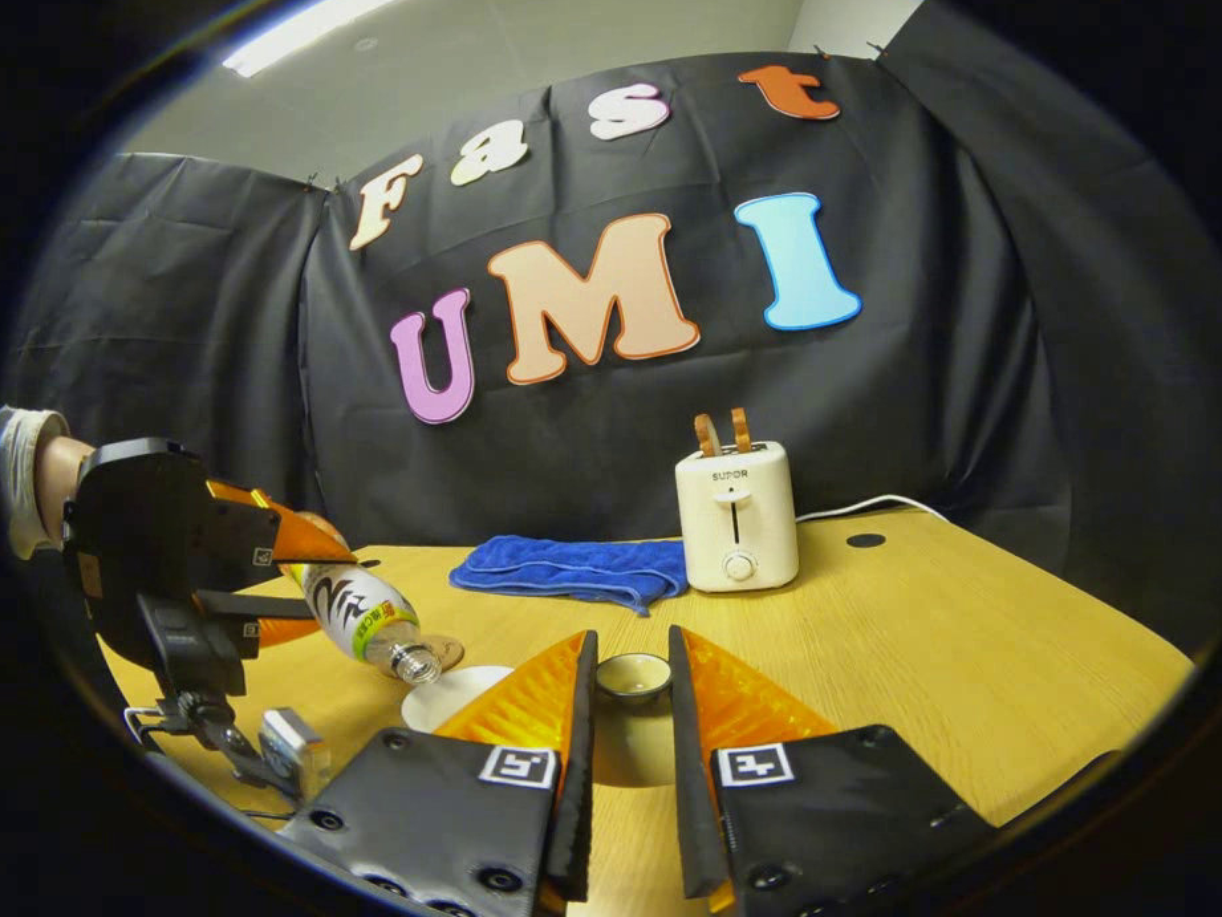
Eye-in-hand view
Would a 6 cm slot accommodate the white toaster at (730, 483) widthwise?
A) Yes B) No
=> B) No
